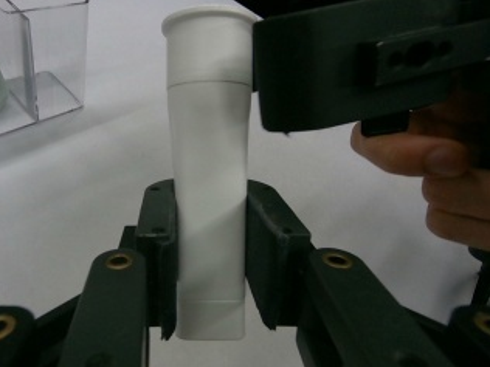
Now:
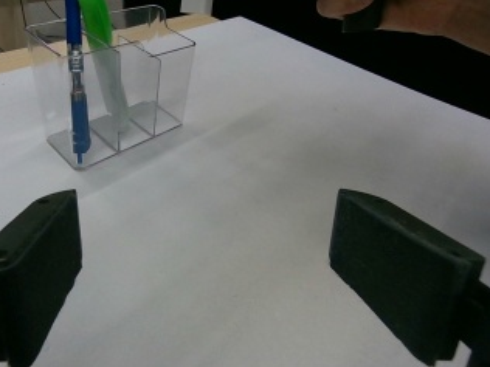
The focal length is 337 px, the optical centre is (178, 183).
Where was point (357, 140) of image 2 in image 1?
[298, 141]
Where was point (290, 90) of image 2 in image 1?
hidden
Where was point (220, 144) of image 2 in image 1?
[128, 137]
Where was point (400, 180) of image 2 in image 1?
[338, 196]
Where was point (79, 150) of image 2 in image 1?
out of view
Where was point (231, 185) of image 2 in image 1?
[127, 194]
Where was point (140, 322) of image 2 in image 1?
out of view
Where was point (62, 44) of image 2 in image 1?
out of view
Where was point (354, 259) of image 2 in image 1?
on the gripper
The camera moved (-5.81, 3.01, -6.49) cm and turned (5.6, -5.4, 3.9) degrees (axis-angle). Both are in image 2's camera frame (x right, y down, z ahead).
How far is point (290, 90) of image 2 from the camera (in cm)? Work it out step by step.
In image 1: hidden, so can't triangulate
Depth ≈ 43.8 cm
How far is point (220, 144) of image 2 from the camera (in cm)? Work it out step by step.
In image 1: (128, 137)
Lens distortion: small
Without the rotation = (128, 137) rotated by (-5.6, 5.4, -3.9) degrees = (159, 173)
Disparity in x = 159 - 220 = -61 px
Pixels from centre = 159 - 178 = -19 px
Depth = (focal length · move right - pixels from centre · move ahead) / disparity = (337 · (-5.81) - (-19) · (-6.49)) / (-61) = (-1957.97 - 123.31) / (-61) = -2081.28 / (-61) = 34.1 cm
